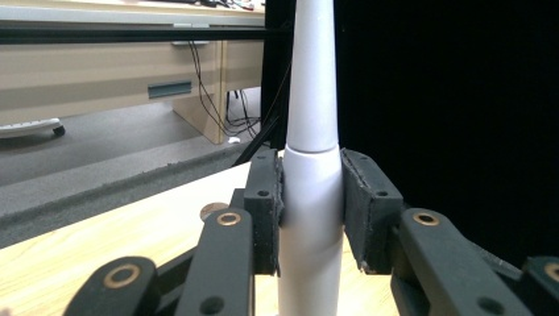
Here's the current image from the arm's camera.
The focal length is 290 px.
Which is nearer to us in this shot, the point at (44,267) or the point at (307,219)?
the point at (307,219)

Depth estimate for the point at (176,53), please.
1310 millimetres

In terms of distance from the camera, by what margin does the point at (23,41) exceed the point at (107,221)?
382 millimetres

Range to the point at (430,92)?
782 millimetres

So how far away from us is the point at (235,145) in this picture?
1740 millimetres

